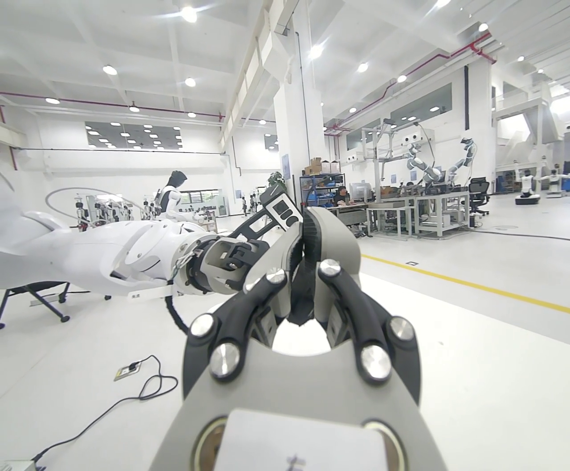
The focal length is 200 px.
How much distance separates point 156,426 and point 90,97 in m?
9.23

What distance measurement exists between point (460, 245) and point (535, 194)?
4224 mm

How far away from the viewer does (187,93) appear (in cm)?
654.6

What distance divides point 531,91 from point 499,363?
878.8 cm

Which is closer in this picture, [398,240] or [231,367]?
[231,367]

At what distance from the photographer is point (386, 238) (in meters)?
3.82

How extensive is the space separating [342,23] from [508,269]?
5.63 meters

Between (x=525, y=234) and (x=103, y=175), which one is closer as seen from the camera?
(x=525, y=234)

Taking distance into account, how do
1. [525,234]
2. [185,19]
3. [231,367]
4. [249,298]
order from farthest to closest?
[185,19], [525,234], [249,298], [231,367]

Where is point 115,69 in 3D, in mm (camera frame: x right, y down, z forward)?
(-5036, -4063, 5338)

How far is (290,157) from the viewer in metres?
4.89

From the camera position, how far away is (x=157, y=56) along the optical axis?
5.19 meters

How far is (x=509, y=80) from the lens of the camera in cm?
558.4

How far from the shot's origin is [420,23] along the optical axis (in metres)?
4.29

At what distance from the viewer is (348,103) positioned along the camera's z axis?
7054 millimetres

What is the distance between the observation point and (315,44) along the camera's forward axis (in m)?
4.97

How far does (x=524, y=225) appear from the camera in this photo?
3.71m

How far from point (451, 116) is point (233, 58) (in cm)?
674.2

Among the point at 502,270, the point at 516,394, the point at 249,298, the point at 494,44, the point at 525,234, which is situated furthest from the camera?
the point at 494,44

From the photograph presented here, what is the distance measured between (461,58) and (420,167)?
15.692ft

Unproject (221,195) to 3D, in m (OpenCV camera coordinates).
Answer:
(-2.962, -0.917, 7.329)

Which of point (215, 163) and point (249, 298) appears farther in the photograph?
point (215, 163)

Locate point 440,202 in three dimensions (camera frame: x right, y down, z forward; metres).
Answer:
(2.353, -0.307, 3.359)
